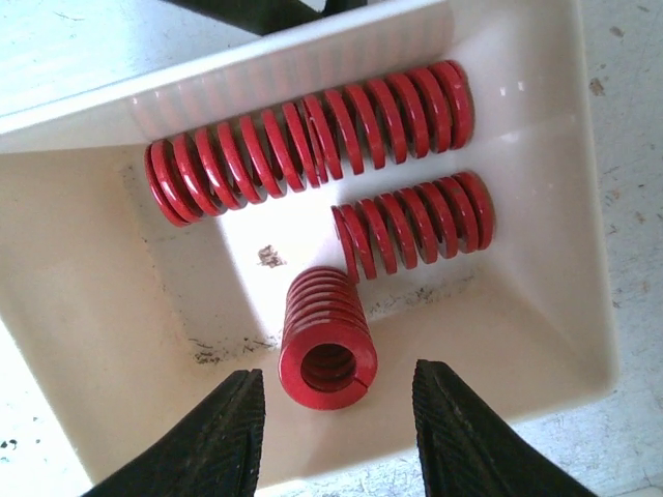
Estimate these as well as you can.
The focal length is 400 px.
the large spring at pixel x=203, y=173 tip-to-tip length (millimetres):
105
the shorter spring at pixel x=442, y=216 width across (millimetres):
28
the shorter spring at pixel x=442, y=216 depth (from camera) (millimetres):
135
the shorter spring at pixel x=442, y=216 max extent (millimetres):
54
the large spring at pixel x=203, y=173 z-depth (millimetres):
129
the large spring at pixel x=203, y=173 physical width (millimetres):
27
